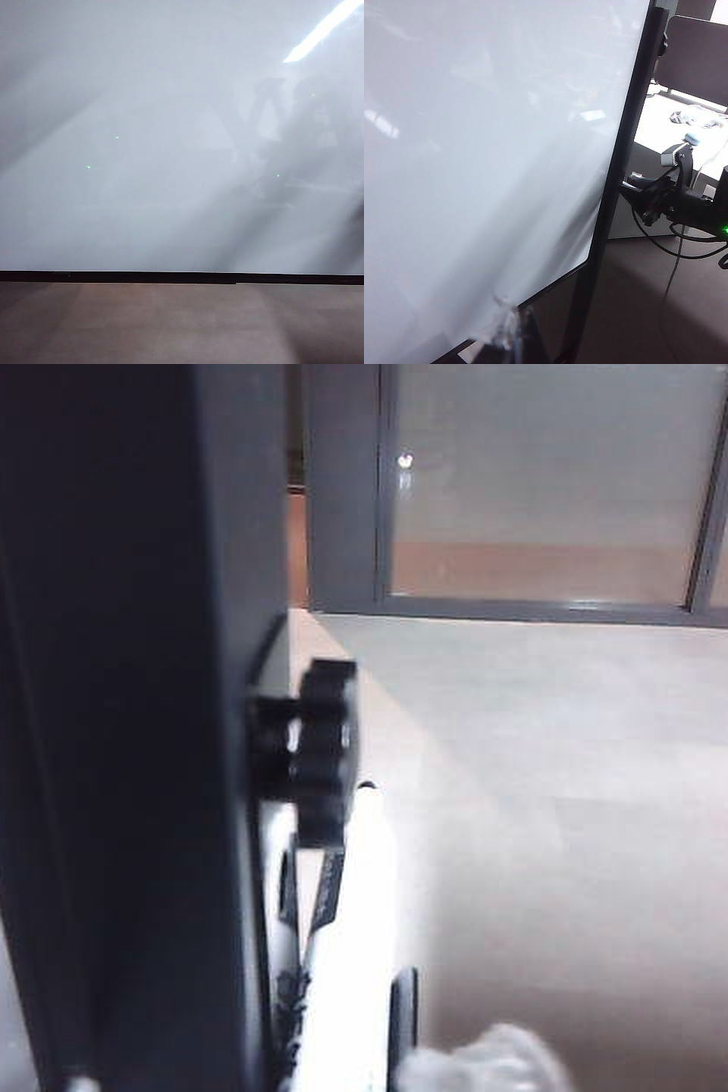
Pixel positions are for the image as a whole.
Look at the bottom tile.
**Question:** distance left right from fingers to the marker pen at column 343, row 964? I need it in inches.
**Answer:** 0.4 in right

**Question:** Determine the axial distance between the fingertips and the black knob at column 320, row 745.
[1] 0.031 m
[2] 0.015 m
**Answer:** 2

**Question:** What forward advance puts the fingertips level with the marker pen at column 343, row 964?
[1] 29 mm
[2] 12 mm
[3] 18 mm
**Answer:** 1

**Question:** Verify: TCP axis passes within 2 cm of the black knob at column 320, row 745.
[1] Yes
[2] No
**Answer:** 2

